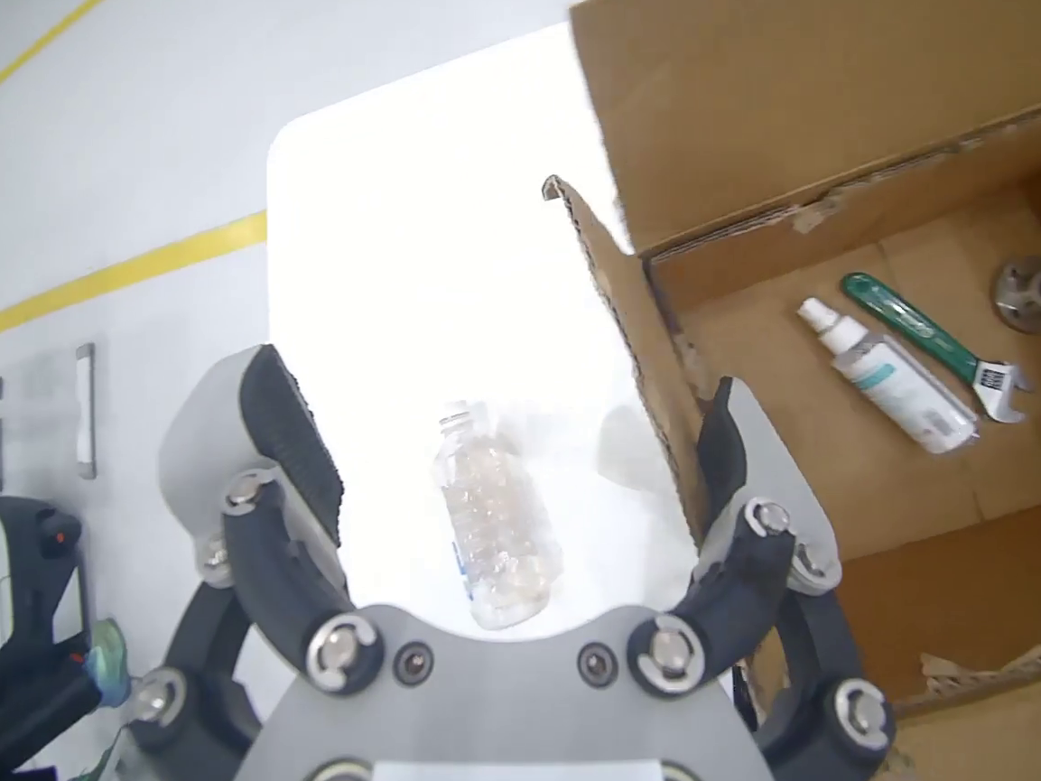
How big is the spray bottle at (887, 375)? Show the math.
Real size ≈ 14.1 cm
Endpoints: (806, 300), (962, 444)
Apparent size = √((962 - 806)² + (444 - 300)²) = 212 px
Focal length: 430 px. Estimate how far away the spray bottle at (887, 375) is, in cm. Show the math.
Distance from the camera = focal length × real size / apparent size = 430 × 14.1 / 212 = 28.6 cm
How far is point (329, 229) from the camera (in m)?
0.47
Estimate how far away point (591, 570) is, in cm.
36.3
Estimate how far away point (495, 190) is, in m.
0.42
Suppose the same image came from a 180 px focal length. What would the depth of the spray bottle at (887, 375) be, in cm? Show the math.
Distance from the camera = focal length × real size / apparent size = 180 × 14.1 / 212 = 12.0 cm
